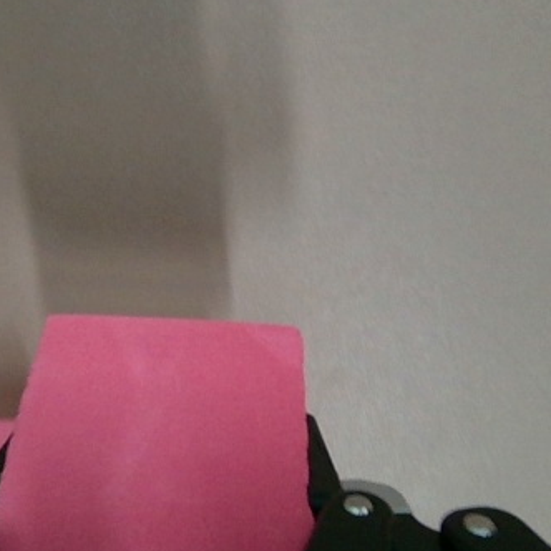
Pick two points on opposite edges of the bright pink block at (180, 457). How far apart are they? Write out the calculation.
Real size ≈ 5.5 cm
Endpoints: (10, 449), (305, 464)
Size in pixels = √((305 - 10)² + (464 - 449)²) = 295 px
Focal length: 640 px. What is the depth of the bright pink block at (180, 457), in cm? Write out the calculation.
Depth = focal length · real size / size in pixels = 640 · 5.5 / 295 = 11.9 cm
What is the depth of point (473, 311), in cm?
24.4
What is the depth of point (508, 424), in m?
0.251
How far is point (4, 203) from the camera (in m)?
0.245
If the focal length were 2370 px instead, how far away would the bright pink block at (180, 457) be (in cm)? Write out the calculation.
Depth = focal length · real size / size in pixels = 2370 · 5.5 / 295 = 44.2 cm
